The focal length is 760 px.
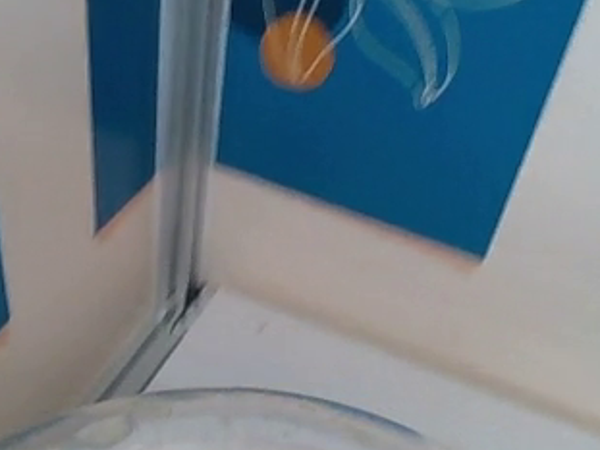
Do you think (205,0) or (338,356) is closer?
(205,0)

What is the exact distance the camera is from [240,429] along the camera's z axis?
0.238 feet

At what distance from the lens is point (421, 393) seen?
2.270 feet

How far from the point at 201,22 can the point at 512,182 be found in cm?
27.0

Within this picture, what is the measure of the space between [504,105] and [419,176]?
90 mm

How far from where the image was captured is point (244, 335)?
2.335 ft

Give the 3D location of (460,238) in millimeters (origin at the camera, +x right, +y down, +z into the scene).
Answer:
(129, 11, 641)

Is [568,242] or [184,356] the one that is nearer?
[568,242]

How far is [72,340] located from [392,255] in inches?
11.17

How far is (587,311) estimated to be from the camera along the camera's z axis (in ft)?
2.083

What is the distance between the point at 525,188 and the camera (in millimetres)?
596

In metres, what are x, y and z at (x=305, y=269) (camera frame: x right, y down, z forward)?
(0.004, 0.042, 0.720)

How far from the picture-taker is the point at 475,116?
1.900 ft

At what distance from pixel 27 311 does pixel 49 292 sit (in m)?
0.025

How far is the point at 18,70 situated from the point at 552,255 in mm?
423

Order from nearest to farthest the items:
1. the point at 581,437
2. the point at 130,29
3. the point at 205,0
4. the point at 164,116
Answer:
the point at 130,29 < the point at 205,0 < the point at 164,116 < the point at 581,437

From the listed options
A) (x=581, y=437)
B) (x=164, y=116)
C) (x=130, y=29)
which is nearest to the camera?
(x=130, y=29)

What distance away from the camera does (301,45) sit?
598mm

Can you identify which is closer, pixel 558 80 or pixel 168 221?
pixel 558 80

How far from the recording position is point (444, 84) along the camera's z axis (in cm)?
57.3

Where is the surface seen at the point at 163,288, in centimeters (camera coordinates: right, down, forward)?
(-13.9, 6.4, 75.8)

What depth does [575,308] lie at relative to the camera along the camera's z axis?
0.637 metres

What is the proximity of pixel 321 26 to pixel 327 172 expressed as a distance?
0.128 m
